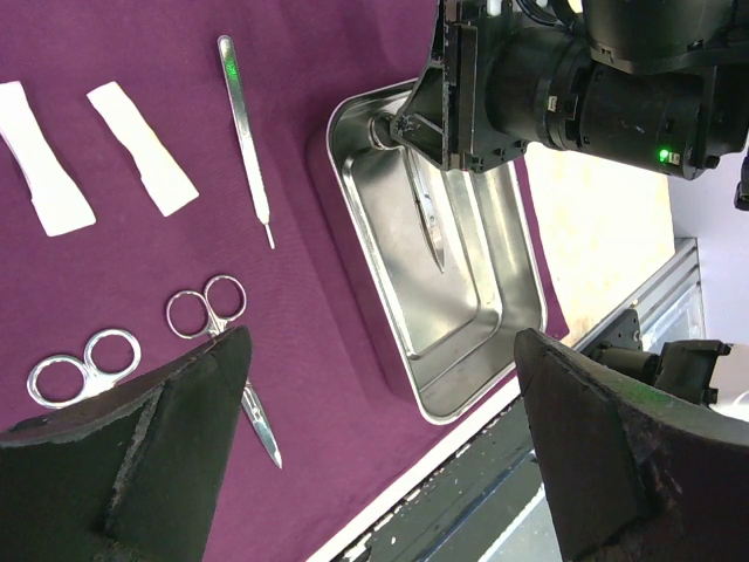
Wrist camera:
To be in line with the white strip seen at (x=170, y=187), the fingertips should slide 12cm to the left.
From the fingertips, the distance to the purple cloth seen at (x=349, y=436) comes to 22cm.
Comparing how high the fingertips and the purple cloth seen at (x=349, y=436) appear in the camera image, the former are higher.
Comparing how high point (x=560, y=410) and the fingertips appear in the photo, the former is lower.
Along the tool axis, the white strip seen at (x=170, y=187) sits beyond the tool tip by 12cm.
